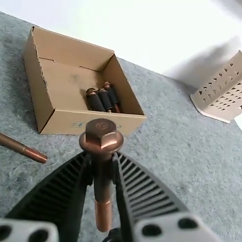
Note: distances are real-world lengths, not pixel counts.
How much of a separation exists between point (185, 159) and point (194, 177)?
37 millimetres

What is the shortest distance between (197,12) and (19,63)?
1.249 feet

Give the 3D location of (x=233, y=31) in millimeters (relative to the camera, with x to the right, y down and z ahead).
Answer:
(271, -217, 561)

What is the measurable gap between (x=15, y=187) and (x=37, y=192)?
0.157m

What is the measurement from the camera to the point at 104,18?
17.65 inches

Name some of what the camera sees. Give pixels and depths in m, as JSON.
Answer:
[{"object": "beige perforated holder", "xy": [233, 88], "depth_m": 0.548}, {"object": "copper bolt", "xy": [101, 142], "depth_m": 0.101}]

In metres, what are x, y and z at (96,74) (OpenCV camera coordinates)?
(-0.047, -0.090, 0.430)

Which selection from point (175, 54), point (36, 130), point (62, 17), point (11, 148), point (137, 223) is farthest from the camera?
point (175, 54)

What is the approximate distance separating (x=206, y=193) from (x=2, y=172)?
0.327 meters

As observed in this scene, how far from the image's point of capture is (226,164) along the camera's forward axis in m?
0.511

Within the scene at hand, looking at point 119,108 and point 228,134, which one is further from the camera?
point 228,134

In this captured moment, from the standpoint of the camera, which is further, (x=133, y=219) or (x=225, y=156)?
(x=225, y=156)

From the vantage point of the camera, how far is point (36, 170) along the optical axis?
0.816ft

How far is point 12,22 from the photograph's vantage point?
0.382m

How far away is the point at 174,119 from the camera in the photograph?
501 mm

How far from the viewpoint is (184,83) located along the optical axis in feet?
2.188

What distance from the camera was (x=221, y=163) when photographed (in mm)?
500

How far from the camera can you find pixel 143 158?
0.365 m
